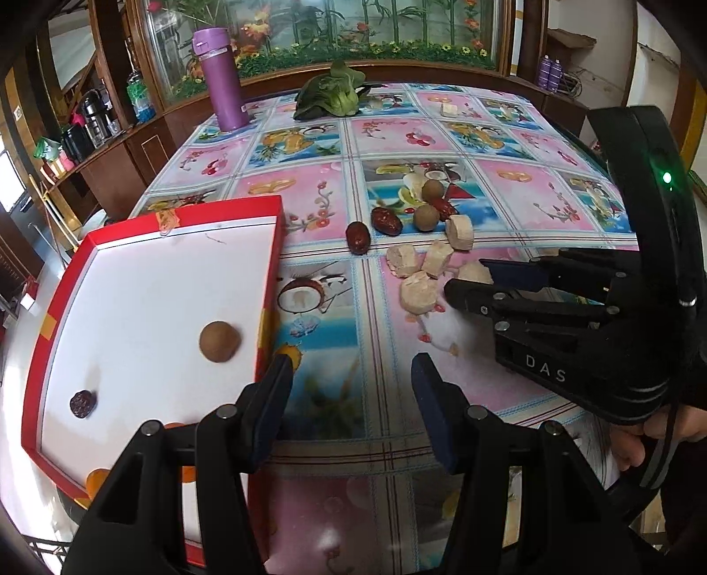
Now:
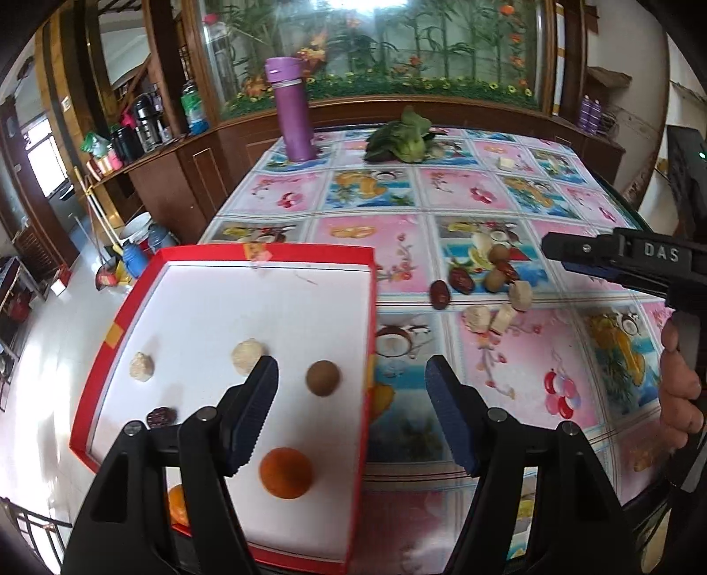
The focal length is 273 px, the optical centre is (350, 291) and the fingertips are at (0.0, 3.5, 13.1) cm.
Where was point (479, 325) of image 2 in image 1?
[405, 267]
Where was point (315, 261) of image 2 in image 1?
[223, 219]
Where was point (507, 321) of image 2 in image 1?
[439, 260]
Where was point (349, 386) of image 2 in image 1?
[247, 349]
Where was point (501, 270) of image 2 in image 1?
[436, 207]
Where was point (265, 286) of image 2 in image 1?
[177, 254]
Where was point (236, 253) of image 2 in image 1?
[152, 224]
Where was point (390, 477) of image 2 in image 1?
[301, 458]
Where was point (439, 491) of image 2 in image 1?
[364, 476]
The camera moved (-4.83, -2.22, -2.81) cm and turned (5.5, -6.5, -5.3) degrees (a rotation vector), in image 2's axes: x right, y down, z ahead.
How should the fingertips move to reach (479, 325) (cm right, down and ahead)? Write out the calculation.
Match in image 1: (405, 267)
Lens distortion: too large to triangulate
Depth ≈ 20.3 cm
Right of the camera ≈ 10.5 cm
Down from the camera ≈ 2.7 cm
Offset = (right, down, depth) - fingertips = (10.5, 2.7, 20.3) - (0.0, 3.5, 13.1) = (10.5, -0.8, 7.2) cm
Between the fingers? no
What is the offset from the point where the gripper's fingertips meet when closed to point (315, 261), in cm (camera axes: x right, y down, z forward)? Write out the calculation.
Match in image 1: (223, 219)
Lens distortion: too large to triangulate
Depth ≈ 27.0 cm
Right of the camera = (x - centre x) · depth / focal length = (315 - 350) · 27.0 / 273 = -3.5 cm
Down from the camera = (y - centre y) · depth / focal length = (261 - 291) · 27.0 / 273 = -3.0 cm
Offset = (right, down, depth) - fingertips = (-3.5, -3.0, 27.0) - (0.0, 3.5, 13.1) = (-3.5, -6.5, 13.9) cm
Between the fingers? no
